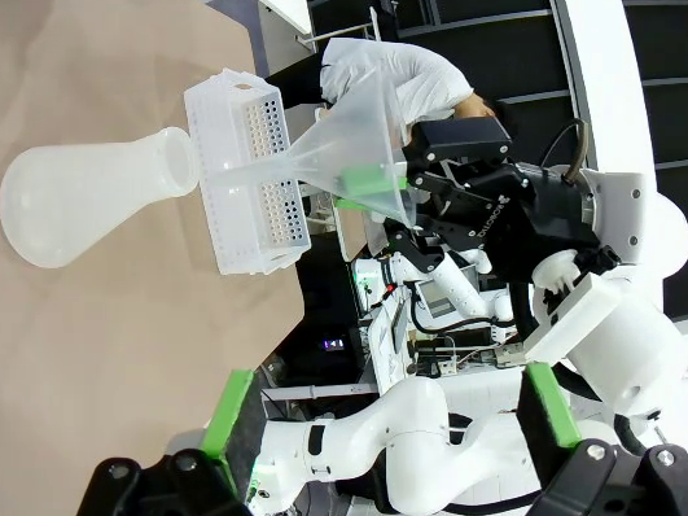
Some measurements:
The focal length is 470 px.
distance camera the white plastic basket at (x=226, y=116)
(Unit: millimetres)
about 588 millimetres

